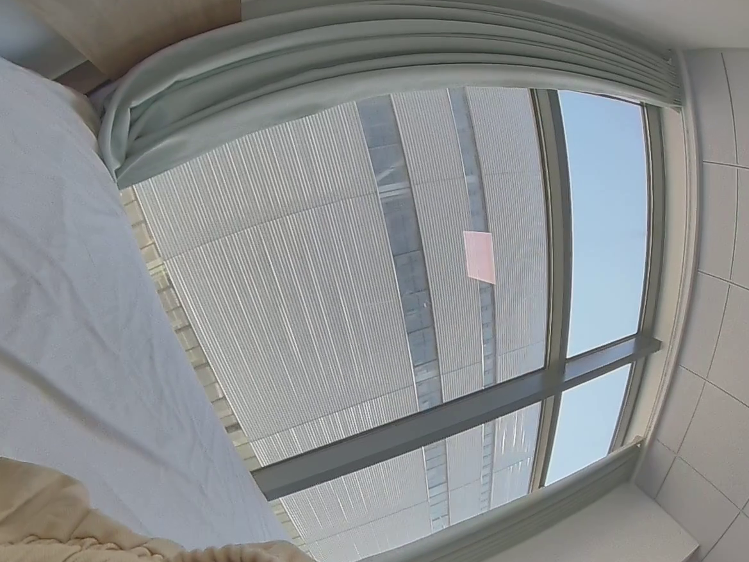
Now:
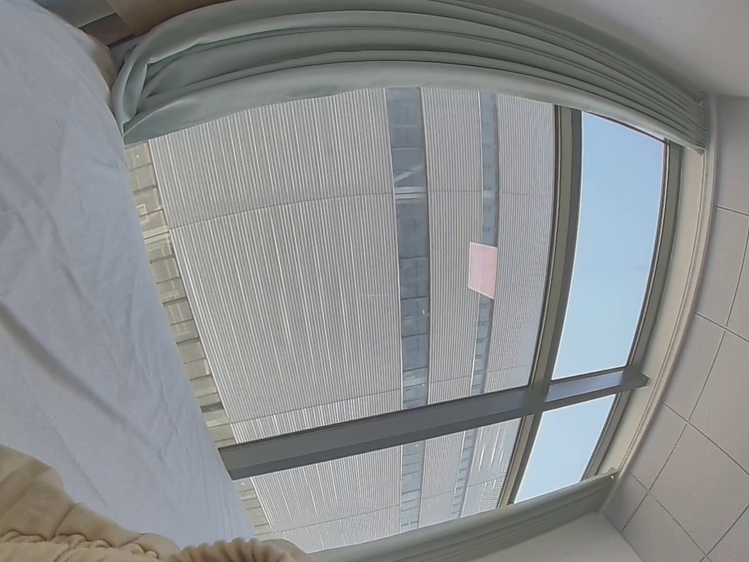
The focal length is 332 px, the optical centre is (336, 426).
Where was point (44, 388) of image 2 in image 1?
[84, 445]
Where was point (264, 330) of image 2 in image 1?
[278, 350]
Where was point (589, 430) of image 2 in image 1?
[609, 402]
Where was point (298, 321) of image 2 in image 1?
[310, 336]
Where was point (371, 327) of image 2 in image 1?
[381, 331]
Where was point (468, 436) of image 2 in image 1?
[488, 424]
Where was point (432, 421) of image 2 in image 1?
[453, 417]
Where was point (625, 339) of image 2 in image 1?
[633, 307]
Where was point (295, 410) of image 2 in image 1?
[317, 423]
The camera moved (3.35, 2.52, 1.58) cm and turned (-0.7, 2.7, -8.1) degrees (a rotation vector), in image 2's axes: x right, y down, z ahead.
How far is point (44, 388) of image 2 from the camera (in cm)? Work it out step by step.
Match in image 1: (84, 445)
Lens distortion: too large to triangulate
Depth ≈ 39.8 cm
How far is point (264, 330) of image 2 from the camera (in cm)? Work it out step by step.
Match in image 1: (278, 350)
Lens distortion: small
Corrected for the turn = (278, 350) rotated by (0.7, -2.7, 8.1) degrees = (273, 336)
Shift in x = 273 − 264 = 9 px, too small to triangulate
Depth ≈ 124.9 cm
